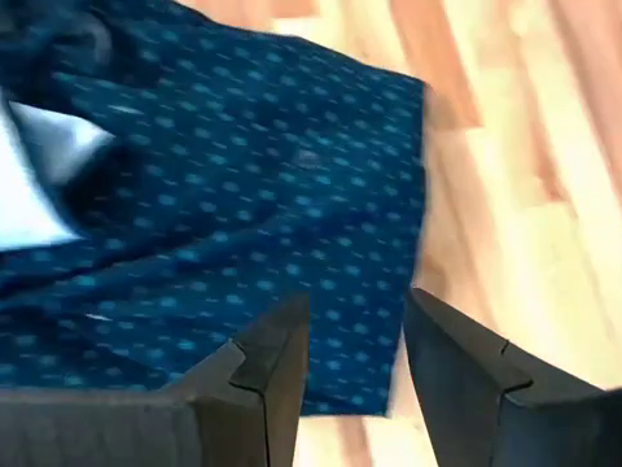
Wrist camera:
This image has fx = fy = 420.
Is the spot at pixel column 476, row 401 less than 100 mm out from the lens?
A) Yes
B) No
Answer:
A)
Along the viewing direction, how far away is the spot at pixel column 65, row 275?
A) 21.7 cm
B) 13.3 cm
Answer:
A)
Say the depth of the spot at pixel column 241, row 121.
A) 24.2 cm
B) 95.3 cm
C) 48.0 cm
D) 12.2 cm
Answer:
A)
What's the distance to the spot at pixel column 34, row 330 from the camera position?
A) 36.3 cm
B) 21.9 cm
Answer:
B)
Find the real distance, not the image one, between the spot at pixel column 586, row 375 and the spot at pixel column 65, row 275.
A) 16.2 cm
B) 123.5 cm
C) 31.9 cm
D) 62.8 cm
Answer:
C)
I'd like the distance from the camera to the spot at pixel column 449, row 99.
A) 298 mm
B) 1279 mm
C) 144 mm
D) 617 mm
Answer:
A)
